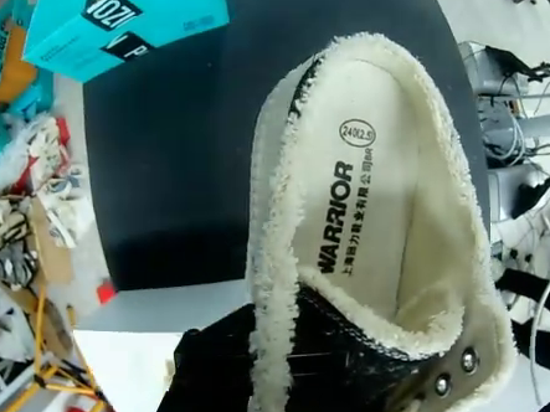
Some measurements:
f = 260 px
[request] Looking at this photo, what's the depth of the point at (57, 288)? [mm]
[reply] about 1155 millimeters
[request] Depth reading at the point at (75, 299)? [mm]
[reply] about 1175 millimeters
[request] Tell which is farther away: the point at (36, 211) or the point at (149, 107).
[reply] the point at (36, 211)
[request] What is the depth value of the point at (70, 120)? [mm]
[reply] about 1046 millimeters
